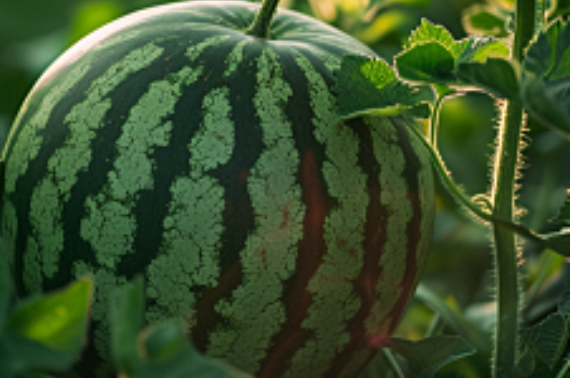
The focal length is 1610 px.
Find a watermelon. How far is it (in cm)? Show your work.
Pixel: (220, 197)
Opposite edges: (49, 71), (392, 328)
Apparent size = √((392 - 49)² + (328 - 71)²) = 429 px
Physical size ≈ 23.7 cm
Distance = focal length · physical size / apparent size = 1610 · 23.7 / 429 = 88.9 cm
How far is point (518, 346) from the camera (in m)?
0.89
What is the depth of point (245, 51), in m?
0.92
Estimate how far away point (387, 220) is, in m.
0.90
